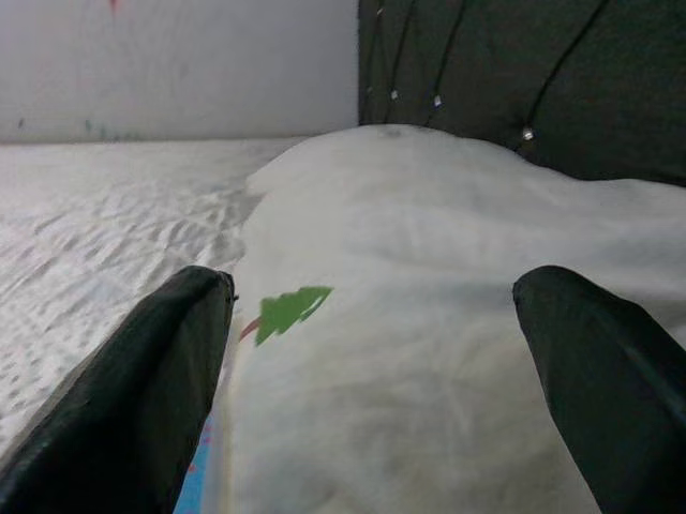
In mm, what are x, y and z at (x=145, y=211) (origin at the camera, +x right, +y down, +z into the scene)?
(-343, -70, 750)

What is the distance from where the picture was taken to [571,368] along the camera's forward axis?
0.270 ft

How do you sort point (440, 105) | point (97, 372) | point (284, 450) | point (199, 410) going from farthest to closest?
point (440, 105) → point (284, 450) → point (199, 410) → point (97, 372)

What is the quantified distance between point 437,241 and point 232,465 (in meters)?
0.15

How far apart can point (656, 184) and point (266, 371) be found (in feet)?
0.89

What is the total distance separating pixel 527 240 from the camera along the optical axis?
0.733 feet

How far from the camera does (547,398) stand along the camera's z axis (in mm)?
94

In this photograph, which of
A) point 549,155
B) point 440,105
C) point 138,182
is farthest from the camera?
point 138,182

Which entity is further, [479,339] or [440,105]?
[440,105]

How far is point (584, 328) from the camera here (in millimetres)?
78

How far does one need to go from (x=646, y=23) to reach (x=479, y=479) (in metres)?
0.34

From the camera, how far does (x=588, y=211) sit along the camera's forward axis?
0.24 m

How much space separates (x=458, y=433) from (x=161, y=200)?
750 millimetres

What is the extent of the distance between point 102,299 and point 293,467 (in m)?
0.39

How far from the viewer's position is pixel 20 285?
1.688 feet

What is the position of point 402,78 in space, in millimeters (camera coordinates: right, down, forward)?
(119, -355, 893)

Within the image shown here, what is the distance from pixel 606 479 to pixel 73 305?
0.53 meters

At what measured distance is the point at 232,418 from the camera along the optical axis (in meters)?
0.21

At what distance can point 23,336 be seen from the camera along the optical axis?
0.42 metres

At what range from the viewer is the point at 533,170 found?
0.32m

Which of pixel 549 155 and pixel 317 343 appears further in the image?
pixel 549 155

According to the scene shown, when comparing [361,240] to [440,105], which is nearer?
[361,240]

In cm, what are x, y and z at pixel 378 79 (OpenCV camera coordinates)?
(8.7, -43.2, 109.4)
